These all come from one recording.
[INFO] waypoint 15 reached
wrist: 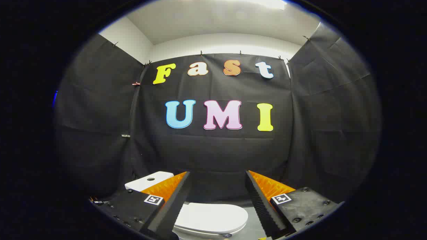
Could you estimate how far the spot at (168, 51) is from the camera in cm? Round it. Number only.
158
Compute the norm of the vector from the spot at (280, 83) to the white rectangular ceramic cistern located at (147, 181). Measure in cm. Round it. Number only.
162
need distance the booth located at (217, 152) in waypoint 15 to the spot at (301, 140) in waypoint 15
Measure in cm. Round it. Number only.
84
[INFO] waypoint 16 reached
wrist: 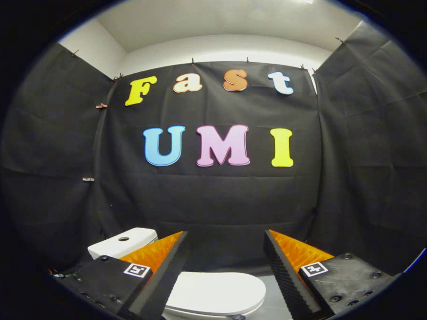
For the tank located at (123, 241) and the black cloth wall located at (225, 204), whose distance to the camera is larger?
black cloth wall
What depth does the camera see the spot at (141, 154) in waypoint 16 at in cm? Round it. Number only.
113
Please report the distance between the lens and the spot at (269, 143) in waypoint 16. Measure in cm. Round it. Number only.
104
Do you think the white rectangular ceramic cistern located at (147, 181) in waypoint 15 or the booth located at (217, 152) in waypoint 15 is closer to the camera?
white rectangular ceramic cistern
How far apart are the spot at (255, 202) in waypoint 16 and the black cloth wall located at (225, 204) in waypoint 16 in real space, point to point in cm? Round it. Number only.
20
